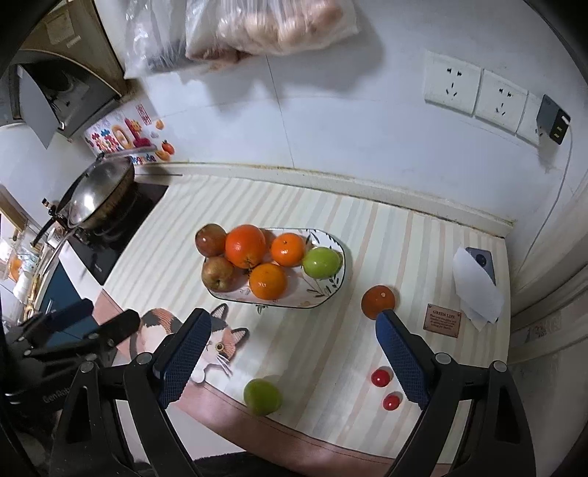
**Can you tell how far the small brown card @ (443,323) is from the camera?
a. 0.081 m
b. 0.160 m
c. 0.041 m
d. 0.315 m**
d

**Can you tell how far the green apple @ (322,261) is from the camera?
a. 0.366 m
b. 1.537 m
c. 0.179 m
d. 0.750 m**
a

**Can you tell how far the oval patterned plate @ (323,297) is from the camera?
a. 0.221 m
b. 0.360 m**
b

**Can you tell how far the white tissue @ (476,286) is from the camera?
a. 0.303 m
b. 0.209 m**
a

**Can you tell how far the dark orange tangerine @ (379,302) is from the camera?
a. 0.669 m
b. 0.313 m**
b

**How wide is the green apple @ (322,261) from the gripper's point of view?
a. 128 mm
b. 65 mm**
b

